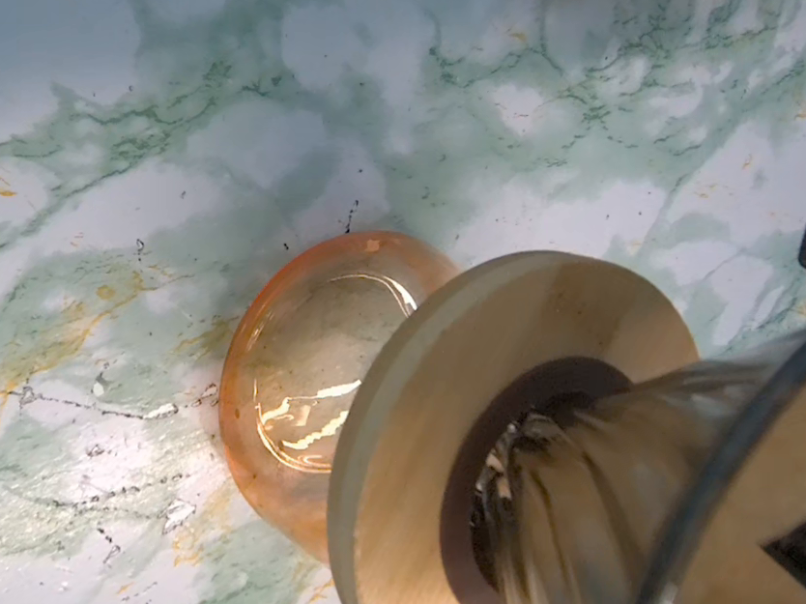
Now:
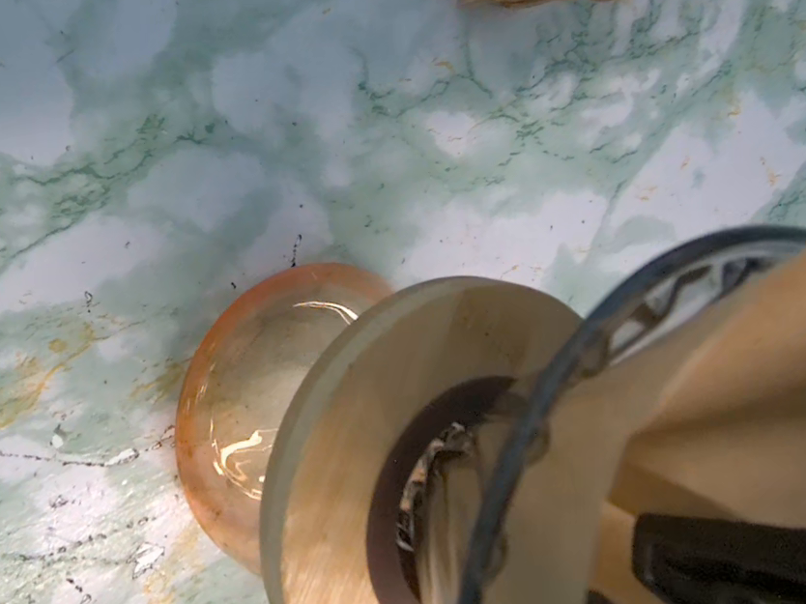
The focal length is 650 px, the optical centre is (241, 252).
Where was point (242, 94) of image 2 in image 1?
[311, 47]
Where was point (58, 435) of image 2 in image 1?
[99, 383]
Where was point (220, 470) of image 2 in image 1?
[260, 433]
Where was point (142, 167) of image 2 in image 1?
[204, 115]
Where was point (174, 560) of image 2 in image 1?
[204, 519]
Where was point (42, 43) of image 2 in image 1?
out of view
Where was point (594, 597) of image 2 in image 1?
moved
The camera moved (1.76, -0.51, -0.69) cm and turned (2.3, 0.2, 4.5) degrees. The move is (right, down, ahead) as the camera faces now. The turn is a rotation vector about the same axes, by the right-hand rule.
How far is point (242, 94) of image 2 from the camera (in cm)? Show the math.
In image 1: (311, 47)
Lens distortion: small, but non-square pixels can throw off triangulation
Estimated depth: about 22.4 cm
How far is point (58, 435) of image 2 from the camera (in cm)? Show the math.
In image 1: (99, 383)
Lens distortion: small, but non-square pixels can throw off triangulation
Estimated depth: about 21.3 cm
